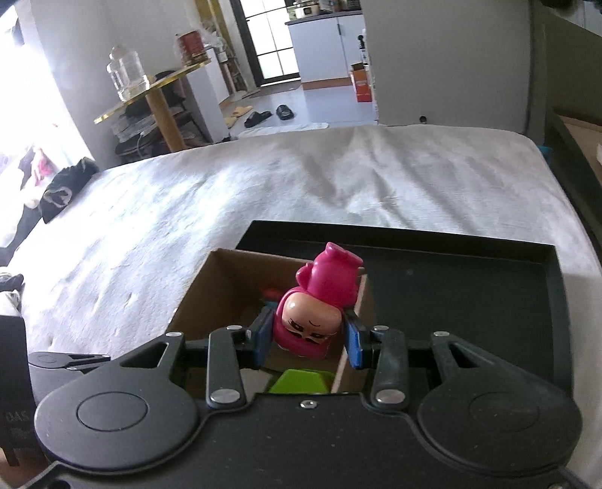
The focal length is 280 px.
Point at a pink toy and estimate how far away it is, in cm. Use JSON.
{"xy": [308, 318], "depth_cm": 11.8}
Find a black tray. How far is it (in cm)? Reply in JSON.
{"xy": [492, 292], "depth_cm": 26.7}
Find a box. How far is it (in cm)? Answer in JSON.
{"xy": [358, 75], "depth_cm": 182.5}
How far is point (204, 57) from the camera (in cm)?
88.0
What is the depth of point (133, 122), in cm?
140.4
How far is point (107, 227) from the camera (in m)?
0.598
